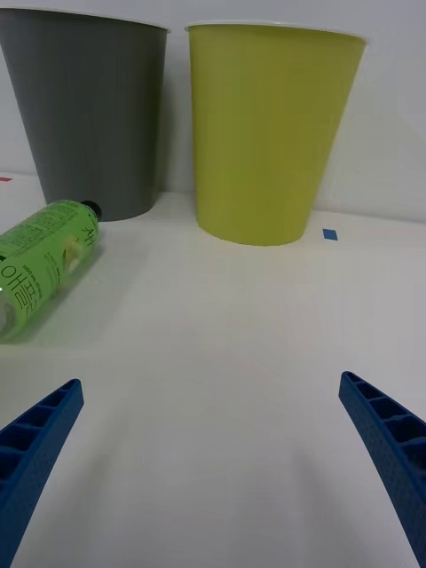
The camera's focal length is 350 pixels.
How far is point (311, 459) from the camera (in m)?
0.21
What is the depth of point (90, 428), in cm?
21.2
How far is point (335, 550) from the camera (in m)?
0.17
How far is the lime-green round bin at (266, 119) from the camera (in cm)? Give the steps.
Physical size ≈ 23.2 cm
Edges: (276, 24), (276, 244)
Apparent size = 244 - 24 = 220 px
Depth = focal length · physical size / apparent size = 350 · 23.2 / 220 = 36.9 cm
